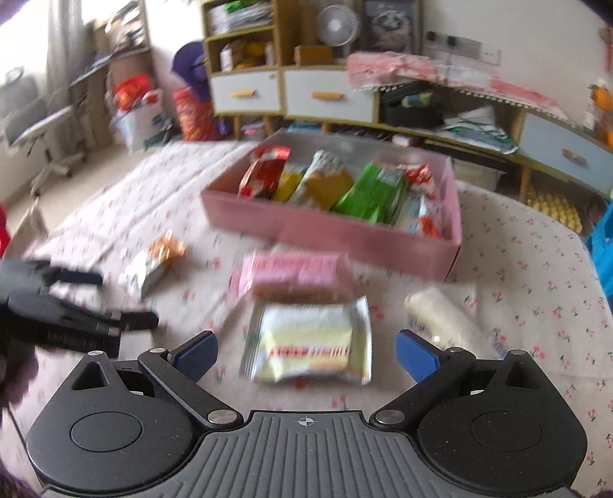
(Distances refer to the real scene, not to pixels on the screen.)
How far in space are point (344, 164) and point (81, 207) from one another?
0.451m

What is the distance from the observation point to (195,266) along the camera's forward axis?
261 mm

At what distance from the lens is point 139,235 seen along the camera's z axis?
30.6 centimetres

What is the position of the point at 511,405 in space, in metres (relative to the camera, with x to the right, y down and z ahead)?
(0.050, 0.035, 0.051)

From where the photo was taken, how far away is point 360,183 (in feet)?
0.886

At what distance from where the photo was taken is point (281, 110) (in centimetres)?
107.4

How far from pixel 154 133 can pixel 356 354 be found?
6.165 ft

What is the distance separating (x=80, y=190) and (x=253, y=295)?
5.815 ft

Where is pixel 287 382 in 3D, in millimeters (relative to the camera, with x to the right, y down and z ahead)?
(-13, 79, 181)

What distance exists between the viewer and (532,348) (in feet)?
0.587

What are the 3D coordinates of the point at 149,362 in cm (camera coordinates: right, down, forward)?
(-4.9, 3.0, 7.6)

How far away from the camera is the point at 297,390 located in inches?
6.94

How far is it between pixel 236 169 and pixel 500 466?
34.4 cm

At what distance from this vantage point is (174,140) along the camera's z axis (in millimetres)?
1484

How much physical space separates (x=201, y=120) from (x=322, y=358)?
152.2 centimetres

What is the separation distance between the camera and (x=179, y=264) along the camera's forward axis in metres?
0.264

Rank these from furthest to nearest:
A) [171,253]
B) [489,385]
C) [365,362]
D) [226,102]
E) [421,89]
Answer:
[226,102], [421,89], [171,253], [365,362], [489,385]

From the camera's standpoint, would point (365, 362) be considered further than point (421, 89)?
No

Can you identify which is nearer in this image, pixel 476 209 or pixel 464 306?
pixel 464 306

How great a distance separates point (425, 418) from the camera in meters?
0.053

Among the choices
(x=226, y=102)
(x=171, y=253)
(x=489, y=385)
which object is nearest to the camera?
(x=489, y=385)

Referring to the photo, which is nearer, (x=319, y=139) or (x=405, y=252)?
(x=405, y=252)

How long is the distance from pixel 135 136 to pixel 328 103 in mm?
1288
